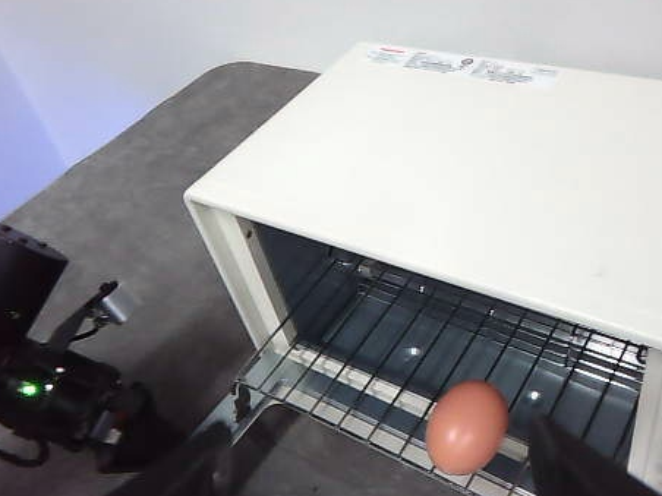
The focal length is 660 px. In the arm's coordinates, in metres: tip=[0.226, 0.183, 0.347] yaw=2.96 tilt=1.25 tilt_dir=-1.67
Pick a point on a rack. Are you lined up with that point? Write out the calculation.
Rack: pixel (382, 359)
Spot straight below the gripper: below the image
Offset right in the image: about -0.059 m
Offset up in the image: about 0.286 m
Image right, in the arm's axes = (cos(yaw), sin(yaw)) = (cos(2.96), sin(2.96)) = (-0.984, 0.181)
Image up, in the arm's axes = (-sin(yaw), cos(yaw)) = (-0.181, -0.984)
Move = offset right * image right + offset up * image up = -0.059 * (-0.984, 0.181) + 0.286 * (-0.181, -0.984) = (0.006, -0.292) m
New position = tip + move = (0.226, 0.183) + (0.006, -0.292) = (0.232, -0.109) m
Length of the move = sqrt(0.006^2 + (-0.292)^2) = 0.292 m
Lined up (within 0.02 m)? 0.292 >= 0.02, so no
